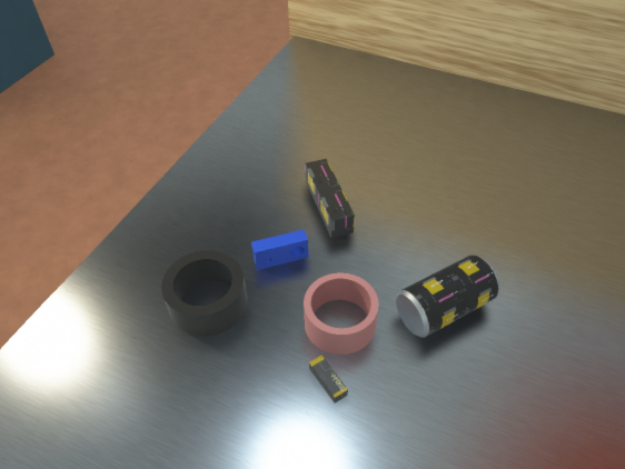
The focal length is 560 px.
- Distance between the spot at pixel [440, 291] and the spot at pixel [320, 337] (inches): 6 in
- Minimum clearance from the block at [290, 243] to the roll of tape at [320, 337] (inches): 3 in
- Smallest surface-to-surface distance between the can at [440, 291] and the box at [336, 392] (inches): 5 in
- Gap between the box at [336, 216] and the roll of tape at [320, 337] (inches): 4 in
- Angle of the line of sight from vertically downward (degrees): 42°
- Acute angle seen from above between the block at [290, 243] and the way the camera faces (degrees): 74°
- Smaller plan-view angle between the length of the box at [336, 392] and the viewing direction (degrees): 32°
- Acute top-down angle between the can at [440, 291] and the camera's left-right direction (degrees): 30°
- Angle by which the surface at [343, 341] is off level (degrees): 90°
